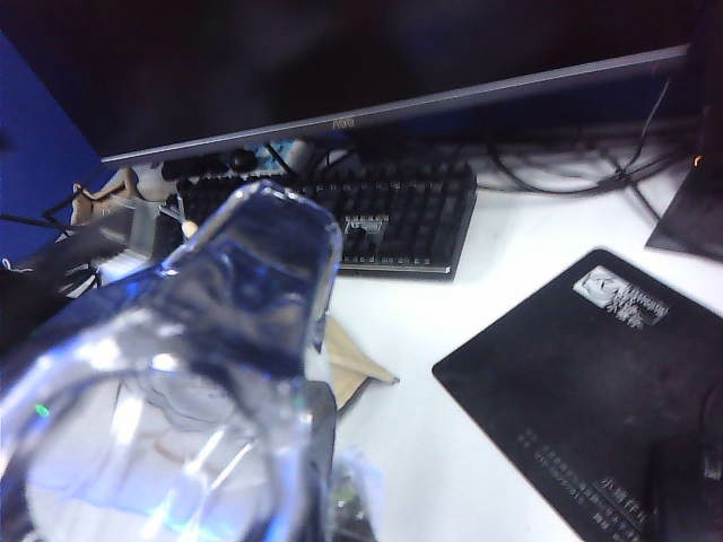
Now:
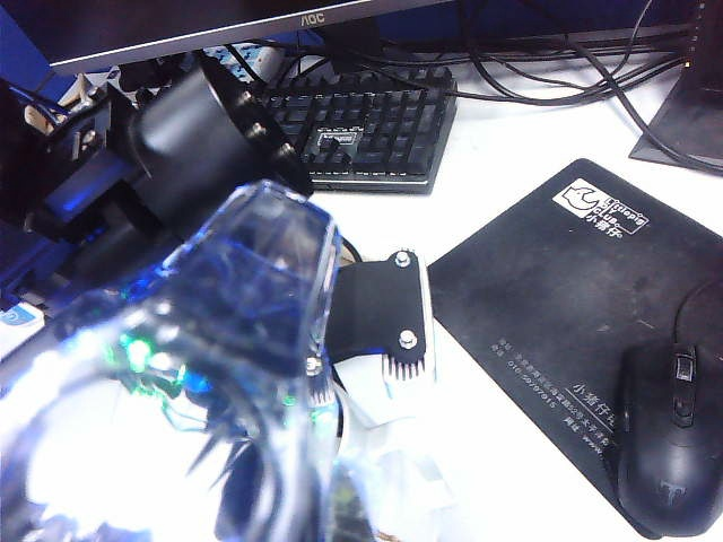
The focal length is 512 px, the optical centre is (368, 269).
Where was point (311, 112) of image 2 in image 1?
[339, 202]
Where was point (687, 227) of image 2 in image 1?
[707, 318]
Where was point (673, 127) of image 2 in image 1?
[687, 217]
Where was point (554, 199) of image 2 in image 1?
[573, 288]
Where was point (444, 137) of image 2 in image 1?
[465, 226]
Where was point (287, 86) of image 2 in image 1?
[317, 178]
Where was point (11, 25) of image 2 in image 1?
[64, 119]
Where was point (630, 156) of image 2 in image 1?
[647, 245]
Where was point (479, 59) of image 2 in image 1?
[496, 151]
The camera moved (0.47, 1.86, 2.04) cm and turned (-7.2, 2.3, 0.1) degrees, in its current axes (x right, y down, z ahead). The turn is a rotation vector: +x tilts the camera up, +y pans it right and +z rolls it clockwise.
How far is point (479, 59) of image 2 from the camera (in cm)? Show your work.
In image 1: (496, 151)
Lens distortion: small
Corrected for the turn = (496, 151) rotated by (7.2, -2.3, -0.1) degrees = (478, 82)
Disparity in y = 82 − 59 = 23 px
Pixels from centre = 82 − 269 = -187 px
Depth = (focal length × move down − pixels from centre × move ahead) ÷ disparity = (512 × 1.86 − (-187) × 2.04) ÷ 23 = (952.32 − (-381.48)) ÷ 23 = 1333.8 ÷ 23 = 58.0 cm
